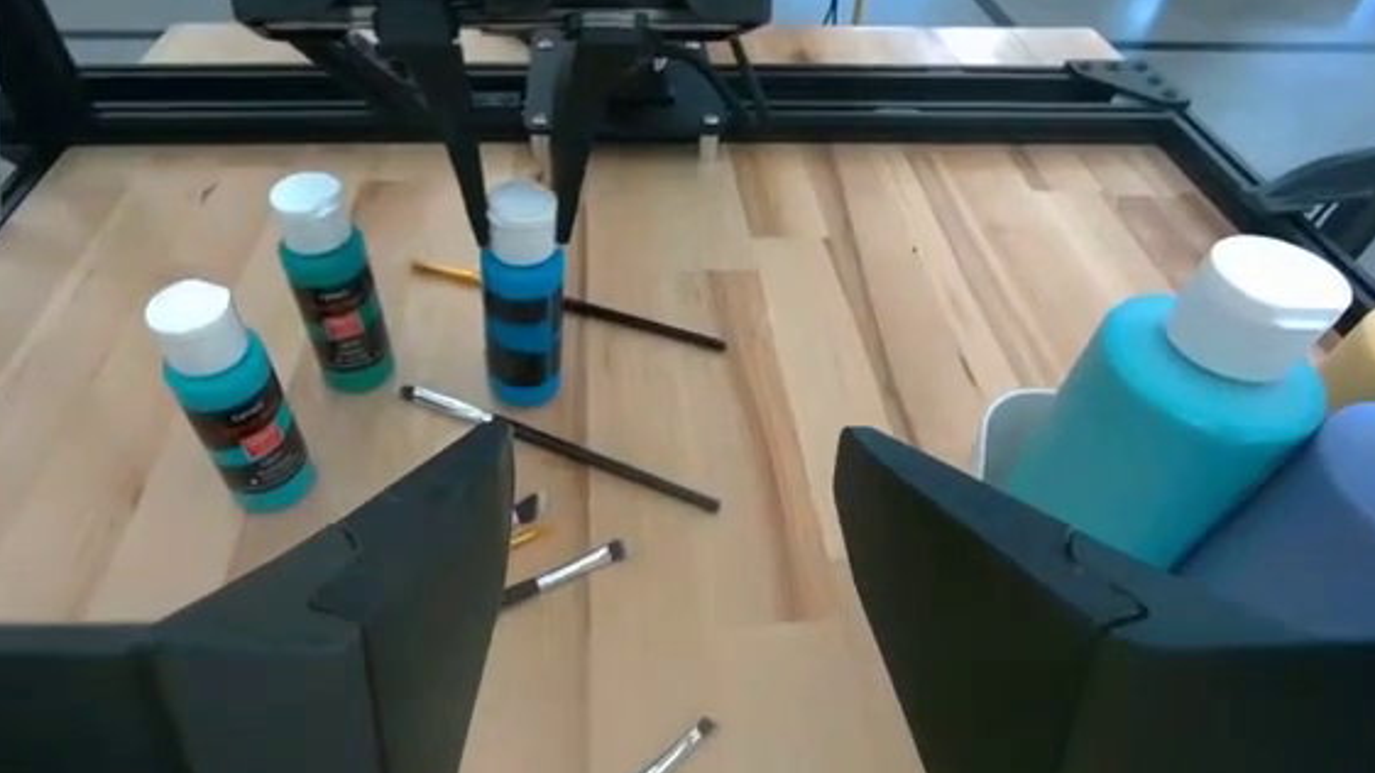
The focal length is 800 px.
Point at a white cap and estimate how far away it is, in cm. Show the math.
Location: (1263, 297)
Endpoints: (1213, 369), (1300, 249)
Apparent size = √((1300 - 1213)² + (369 - 249)²) = 148 px
True size ≈ 3.3 cm
Distance from the camera = focal length · true size / apparent size = 800 · 3.3 / 148 = 17.8 cm
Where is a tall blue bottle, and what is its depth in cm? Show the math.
Location: (524, 258)
Endpoints: (483, 293), (561, 293)
Apparent size = 561 - 483 = 78 px
True size ≈ 3.2 cm
Distance from the camera = focal length · true size / apparent size = 800 · 3.2 / 78 = 32.8 cm
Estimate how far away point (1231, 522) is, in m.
0.197
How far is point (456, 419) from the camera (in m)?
0.356
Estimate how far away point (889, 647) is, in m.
0.091
